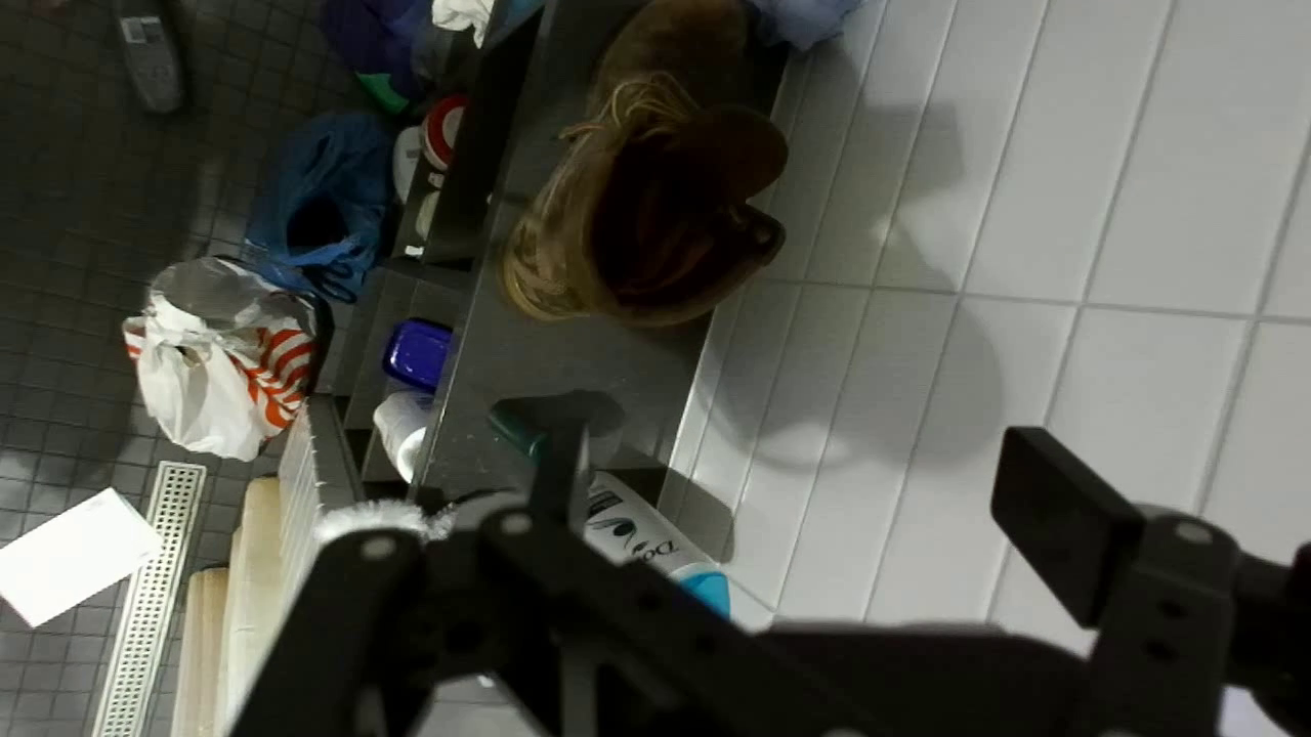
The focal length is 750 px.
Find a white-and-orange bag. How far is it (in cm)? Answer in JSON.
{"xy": [199, 385], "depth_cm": 115.6}
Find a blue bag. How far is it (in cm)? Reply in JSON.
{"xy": [347, 170], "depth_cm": 112.5}
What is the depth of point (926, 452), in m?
0.427
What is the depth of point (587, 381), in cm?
61.7
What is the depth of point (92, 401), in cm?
120.6
